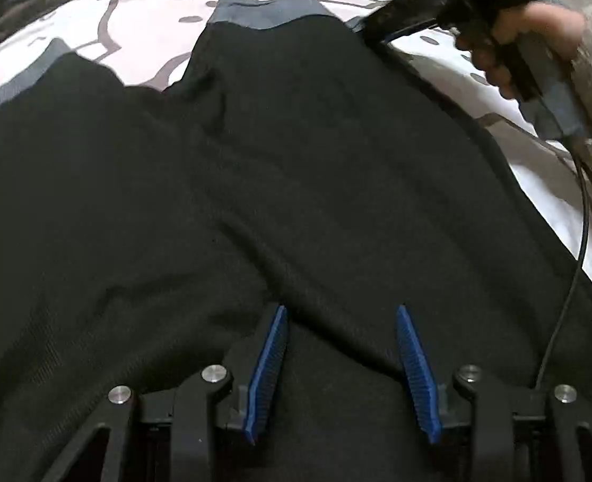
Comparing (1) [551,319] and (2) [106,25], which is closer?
(1) [551,319]

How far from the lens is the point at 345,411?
102 mm

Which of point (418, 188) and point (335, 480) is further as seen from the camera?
point (418, 188)

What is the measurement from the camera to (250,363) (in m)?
0.08

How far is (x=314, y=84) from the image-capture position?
19.9 cm

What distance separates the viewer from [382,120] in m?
0.18

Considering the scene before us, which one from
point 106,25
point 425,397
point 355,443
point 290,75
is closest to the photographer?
point 425,397

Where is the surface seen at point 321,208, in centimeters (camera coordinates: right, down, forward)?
(1.2, -1.5, 15.0)

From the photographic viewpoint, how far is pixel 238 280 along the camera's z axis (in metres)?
0.13

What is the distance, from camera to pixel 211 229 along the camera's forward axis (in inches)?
5.40

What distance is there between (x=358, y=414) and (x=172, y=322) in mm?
74

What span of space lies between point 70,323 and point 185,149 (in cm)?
10.1

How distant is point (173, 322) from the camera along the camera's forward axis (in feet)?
0.36

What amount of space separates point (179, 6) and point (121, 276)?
1.042 feet

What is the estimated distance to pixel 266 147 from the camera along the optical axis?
0.546 feet

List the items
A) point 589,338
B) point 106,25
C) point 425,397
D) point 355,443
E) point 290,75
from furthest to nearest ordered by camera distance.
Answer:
1. point 106,25
2. point 290,75
3. point 589,338
4. point 355,443
5. point 425,397

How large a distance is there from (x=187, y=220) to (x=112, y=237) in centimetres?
3.6

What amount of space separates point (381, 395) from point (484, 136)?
0.597 feet

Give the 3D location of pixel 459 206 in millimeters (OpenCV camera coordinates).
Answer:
(85, -18, 154)

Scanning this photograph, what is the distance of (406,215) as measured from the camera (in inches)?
5.96

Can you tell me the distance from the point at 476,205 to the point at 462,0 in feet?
0.43

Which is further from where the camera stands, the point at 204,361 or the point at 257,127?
the point at 257,127

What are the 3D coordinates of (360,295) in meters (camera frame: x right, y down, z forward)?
(0.025, 0.022, 0.127)
